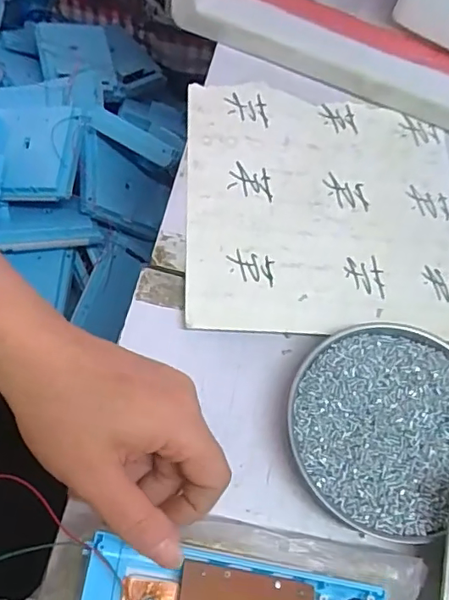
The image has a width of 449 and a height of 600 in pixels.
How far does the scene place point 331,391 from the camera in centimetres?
34.8

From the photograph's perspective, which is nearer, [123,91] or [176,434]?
[176,434]

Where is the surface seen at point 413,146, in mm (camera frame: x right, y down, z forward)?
(153, -122, 467)

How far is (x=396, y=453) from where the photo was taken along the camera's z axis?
33.8 centimetres

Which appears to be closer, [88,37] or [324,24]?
[324,24]

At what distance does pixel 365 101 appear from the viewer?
47.9 centimetres

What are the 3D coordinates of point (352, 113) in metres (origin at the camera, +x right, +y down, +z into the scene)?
(0.104, -0.150, 0.471)

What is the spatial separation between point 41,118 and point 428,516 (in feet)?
2.163

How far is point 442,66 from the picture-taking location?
1.549 feet

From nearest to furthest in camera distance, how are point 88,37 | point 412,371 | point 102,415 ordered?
1. point 102,415
2. point 412,371
3. point 88,37

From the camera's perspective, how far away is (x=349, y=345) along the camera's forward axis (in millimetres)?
359

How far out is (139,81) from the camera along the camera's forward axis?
1.059 metres

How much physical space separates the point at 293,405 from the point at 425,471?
91 mm

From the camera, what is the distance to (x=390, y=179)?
1.455ft

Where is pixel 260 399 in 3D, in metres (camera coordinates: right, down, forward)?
(0.024, 0.067, 0.354)

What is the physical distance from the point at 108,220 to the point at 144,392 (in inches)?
21.72

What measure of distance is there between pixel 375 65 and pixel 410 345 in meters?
0.243

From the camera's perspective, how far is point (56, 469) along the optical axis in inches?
8.94

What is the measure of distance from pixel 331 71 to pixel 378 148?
0.253 feet

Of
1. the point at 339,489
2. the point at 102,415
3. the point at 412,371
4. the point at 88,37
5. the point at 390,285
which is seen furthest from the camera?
the point at 88,37

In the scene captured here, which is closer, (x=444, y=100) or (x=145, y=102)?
(x=444, y=100)

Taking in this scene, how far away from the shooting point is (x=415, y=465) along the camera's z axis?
33.4 centimetres

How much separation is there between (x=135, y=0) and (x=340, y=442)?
1000mm
